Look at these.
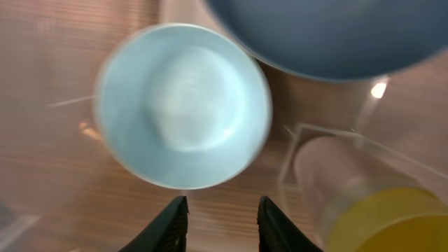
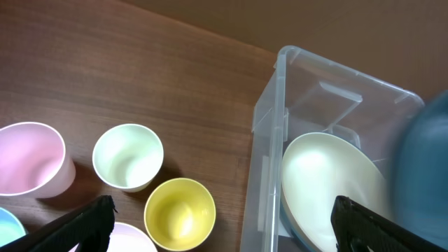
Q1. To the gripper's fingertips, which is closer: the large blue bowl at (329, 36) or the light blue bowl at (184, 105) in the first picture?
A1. The light blue bowl

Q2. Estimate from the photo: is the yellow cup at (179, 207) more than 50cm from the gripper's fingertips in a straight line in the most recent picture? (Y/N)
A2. N

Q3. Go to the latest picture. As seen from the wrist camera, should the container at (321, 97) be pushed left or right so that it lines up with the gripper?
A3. Left

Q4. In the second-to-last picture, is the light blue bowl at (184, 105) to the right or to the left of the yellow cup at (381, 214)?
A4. Left

